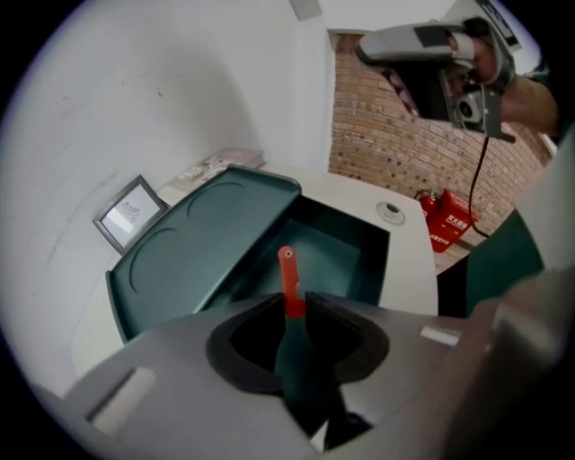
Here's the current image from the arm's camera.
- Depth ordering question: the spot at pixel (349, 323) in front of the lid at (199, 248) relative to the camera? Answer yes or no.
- yes
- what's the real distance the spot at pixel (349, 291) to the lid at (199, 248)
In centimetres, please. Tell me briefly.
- It's about 17.7 cm.
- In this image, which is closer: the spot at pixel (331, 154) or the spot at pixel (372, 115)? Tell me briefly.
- The spot at pixel (372, 115) sits closer.
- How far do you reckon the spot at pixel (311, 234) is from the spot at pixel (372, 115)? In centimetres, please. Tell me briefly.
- Close to 98.6 cm.
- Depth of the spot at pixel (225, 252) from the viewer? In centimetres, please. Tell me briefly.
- Somewhere near 11.9 cm.
